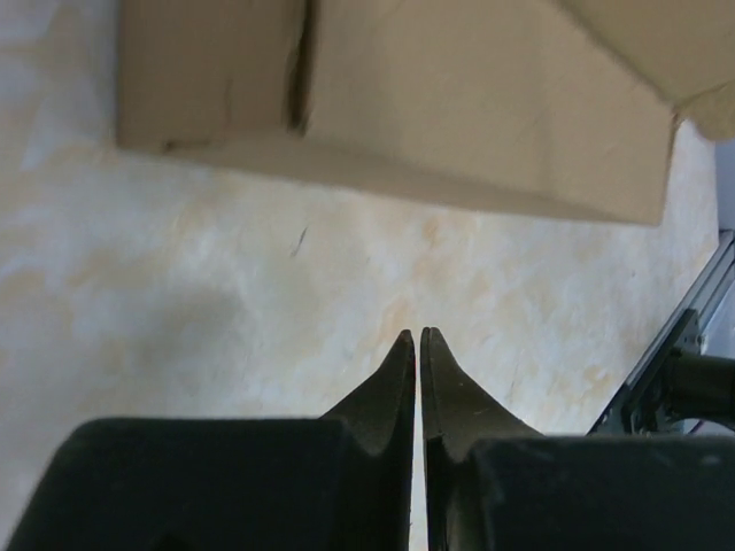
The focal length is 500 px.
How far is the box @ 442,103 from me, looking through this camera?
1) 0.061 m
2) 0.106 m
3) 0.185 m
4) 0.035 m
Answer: 2)
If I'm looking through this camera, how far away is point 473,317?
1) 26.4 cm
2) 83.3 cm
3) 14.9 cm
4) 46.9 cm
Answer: 1)
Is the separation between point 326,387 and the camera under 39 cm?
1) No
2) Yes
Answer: 2)
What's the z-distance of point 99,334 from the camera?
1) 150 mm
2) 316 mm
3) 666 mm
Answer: 1)
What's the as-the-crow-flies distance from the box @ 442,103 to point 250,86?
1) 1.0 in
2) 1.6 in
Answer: 2)
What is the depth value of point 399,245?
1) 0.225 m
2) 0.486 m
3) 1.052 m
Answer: 1)
